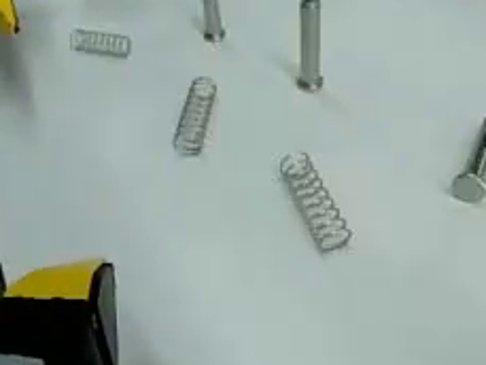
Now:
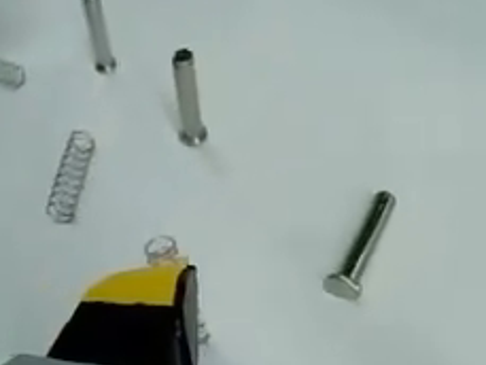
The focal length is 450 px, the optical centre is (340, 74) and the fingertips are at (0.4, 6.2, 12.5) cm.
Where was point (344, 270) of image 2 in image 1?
[471, 170]
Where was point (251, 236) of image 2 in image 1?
[377, 153]
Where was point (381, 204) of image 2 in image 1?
out of view
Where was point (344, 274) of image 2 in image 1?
[472, 173]
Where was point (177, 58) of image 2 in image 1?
[305, 2]
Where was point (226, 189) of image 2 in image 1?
[346, 121]
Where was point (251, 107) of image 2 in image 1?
[358, 61]
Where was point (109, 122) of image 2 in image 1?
[224, 76]
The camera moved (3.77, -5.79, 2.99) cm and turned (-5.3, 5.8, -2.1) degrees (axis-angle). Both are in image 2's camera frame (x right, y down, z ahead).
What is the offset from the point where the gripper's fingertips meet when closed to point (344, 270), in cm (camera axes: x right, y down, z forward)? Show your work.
Same point in image 1: (471, 170)
Lens distortion: significant, but it mostly cancels in the depth
With the camera's turn undone = (471, 170) rotated by (5.3, -5.8, 2.1) degrees = (419, 129)
Shift in y = 129 − 270 = -141 px
Pixels from centre = 129 − 74 = 55 px
Depth = (focal length × move down − pixels from centre × move ahead) / shift = (450 × (-5.79) − 55 × 2.99) / (-141) = (-2605.5 − 164.45) / (-141) = -2769.95 / (-141) = 19.6 cm
Right of the camera ≈ 0.2 cm
Down from the camera ≈ 9.2 cm
Offset = (right, down, depth) − fingertips = (0.2, 9.2, 19.6) − (0.4, 6.2, 12.5) = (-0.2, 3.0, 7.1) cm
If I closed now, would that point be between the fingertips? no
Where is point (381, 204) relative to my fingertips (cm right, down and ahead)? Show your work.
Same point in image 1: out of view, so can't triangulate
Estimated depth ≈ 22.1 cm
Right of the camera ≈ 2.1 cm
Down from the camera ≈ 6.6 cm
Offset = (right, down, depth) − fingertips = (2.1, 6.6, 22.1) − (0.4, 6.2, 12.5) = (1.7, 0.4, 9.6) cm
If I closed now, would that point be between the fingertips? no
